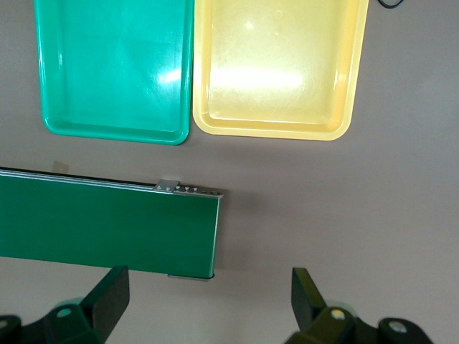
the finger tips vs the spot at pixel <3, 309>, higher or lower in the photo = Higher
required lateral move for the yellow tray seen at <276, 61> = Right
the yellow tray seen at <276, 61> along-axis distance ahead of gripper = 32.9 cm
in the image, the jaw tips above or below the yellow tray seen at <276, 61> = Below
